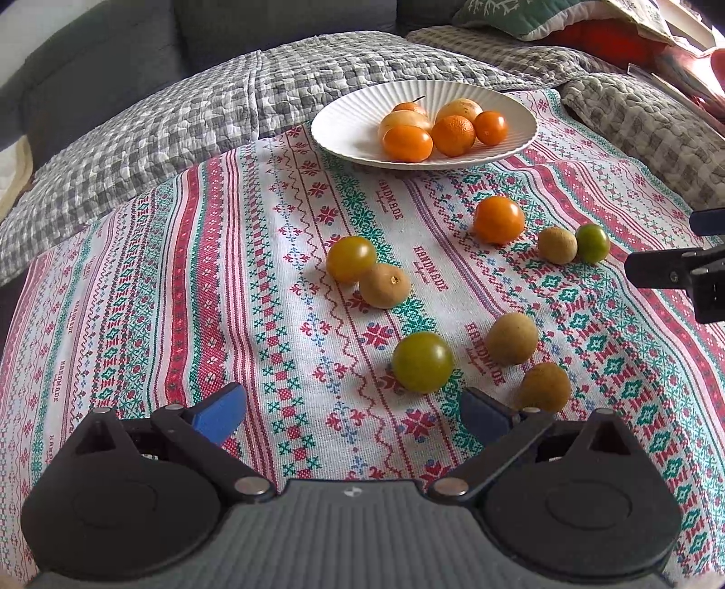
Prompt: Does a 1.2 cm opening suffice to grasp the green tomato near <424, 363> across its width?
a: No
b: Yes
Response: a

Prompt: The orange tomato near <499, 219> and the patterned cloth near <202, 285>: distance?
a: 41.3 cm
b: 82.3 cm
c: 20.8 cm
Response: c

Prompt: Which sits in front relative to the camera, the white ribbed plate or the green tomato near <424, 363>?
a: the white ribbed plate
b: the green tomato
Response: b

